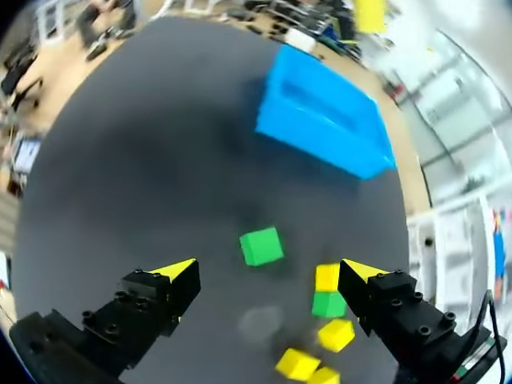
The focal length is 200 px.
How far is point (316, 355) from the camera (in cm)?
17.7
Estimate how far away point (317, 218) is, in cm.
24.3
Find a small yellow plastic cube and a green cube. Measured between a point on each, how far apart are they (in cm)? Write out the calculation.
Small yellow plastic cube: pixel (326, 272), depth ≈ 20.7 cm
Green cube: pixel (261, 244), depth ≈ 17.2 cm
Offset in the image plane ≈ 8.4 cm
Depth offset = 20.7 − 17.2 = 3.5 cm
Distance = √(offset in the image plane² + depth offset²) = √(8.4² + 3.5²) = 9.1 cm
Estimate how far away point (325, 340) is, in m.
0.181
